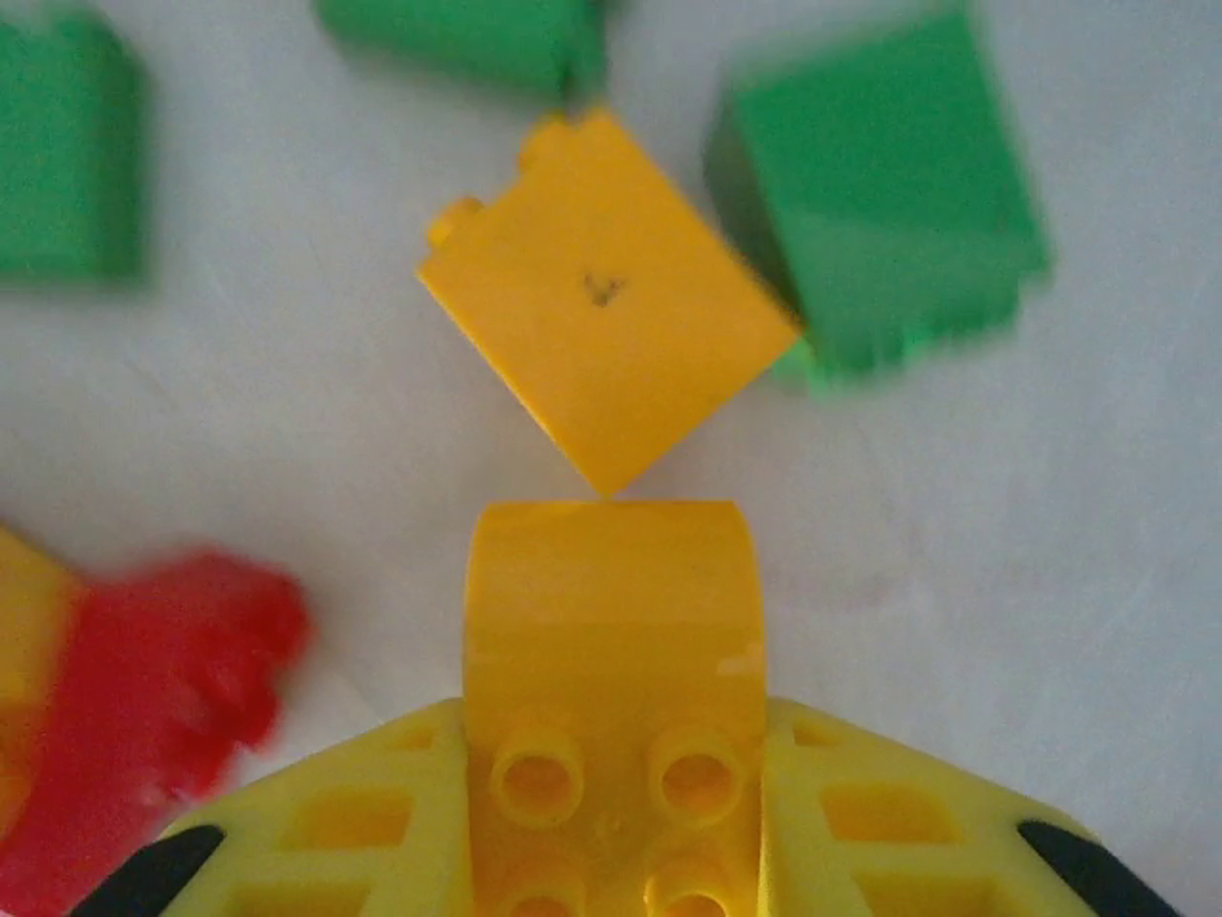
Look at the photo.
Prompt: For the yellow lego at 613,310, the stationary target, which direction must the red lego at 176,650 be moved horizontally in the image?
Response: right

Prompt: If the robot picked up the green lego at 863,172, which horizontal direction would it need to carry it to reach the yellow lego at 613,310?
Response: left

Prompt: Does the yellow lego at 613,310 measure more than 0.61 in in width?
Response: yes

